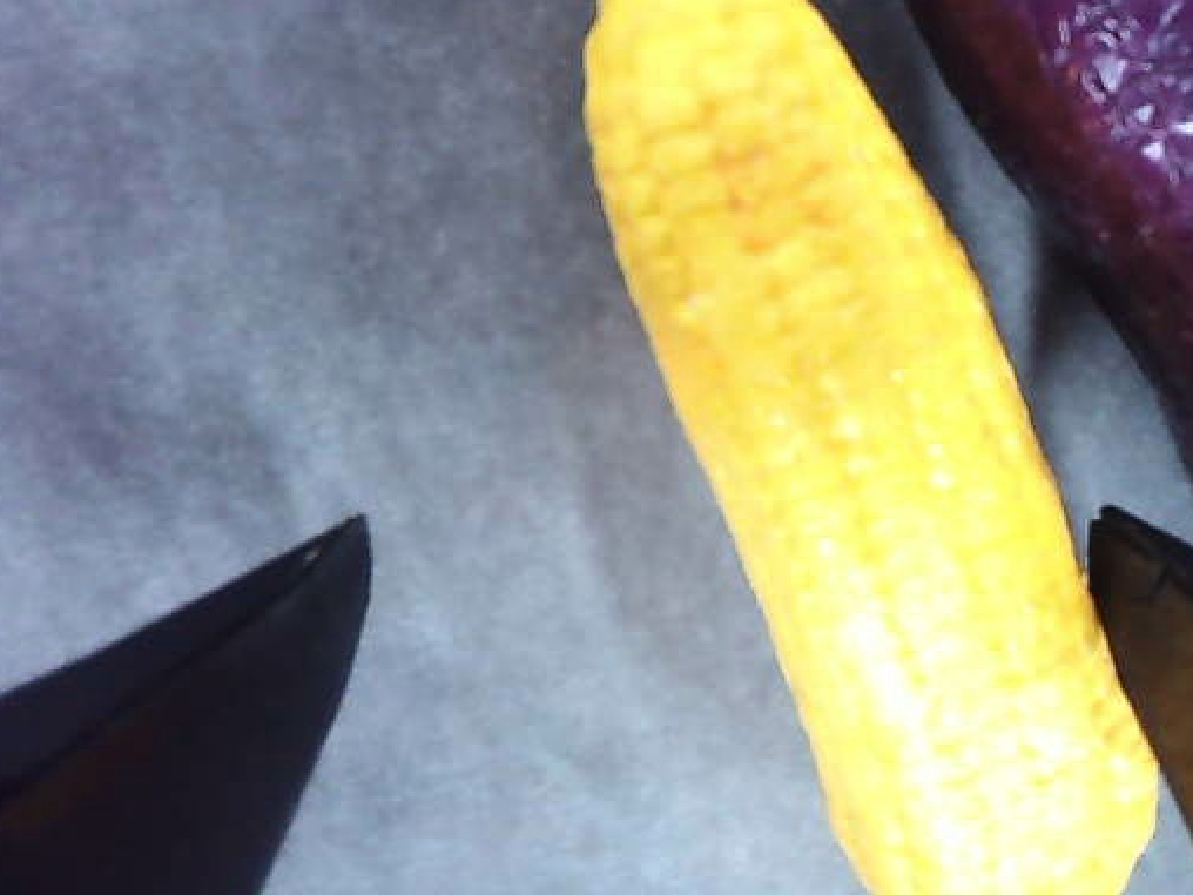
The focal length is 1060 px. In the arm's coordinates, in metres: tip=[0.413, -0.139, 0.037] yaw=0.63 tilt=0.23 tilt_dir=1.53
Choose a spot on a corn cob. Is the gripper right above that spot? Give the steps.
Corn cob: pixel (858, 428)
Going straight down, the gripper lands at: (711, 489)
Gap right in the image ≈ 0.010 m
Gap up in the image ≈ 0.021 m
Image right, in the arm's axes = (cos(yaw), sin(yaw)) = (cos(0.63), sin(0.63)) = (0.808, 0.589)
Image up, in the arm's axes = (-sin(yaw), cos(yaw)) = (-0.589, 0.808)
Move = gap right * image right + gap up * image up = 0.010 * (0.808, 0.589) + 0.021 * (-0.589, 0.808) = (-0.004, 0.023) m
New position = tip + move = (0.413, -0.139) + (-0.004, 0.023) = (0.409, -0.116) m
Distance to move = sqrt((-0.004)^2 + 0.023^2) = 0.023 m
Lined up (within 0.02 m)? 0.023 >= 0.02, so no
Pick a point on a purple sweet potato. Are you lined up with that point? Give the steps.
Purple sweet potato: pixel (1187, 167)
Going straight down, the gripper lands at: (711, 489)
Gap right in the image ≈ 0.046 m
Gap up in the image ≈ 0.047 m
Image right, in the arm's axes = (cos(yaw), sin(yaw)) = (cos(0.63), sin(0.63)) = (0.808, 0.589)
Image up, in the arm's axes = (-sin(yaw), cos(yaw)) = (-0.589, 0.808)
Move = gap right * image right + gap up * image up = 0.046 * (0.808, 0.589) + 0.047 * (-0.589, 0.808) = (0.009, 0.065) m
New position = tip + move = (0.413, -0.139) + (0.009, 0.065) = (0.422, -0.074) m
Distance to move = sqrt(0.009^2 + 0.065^2) = 0.066 m
Lined up (within 0.02 m)? 0.066 >= 0.02, so no
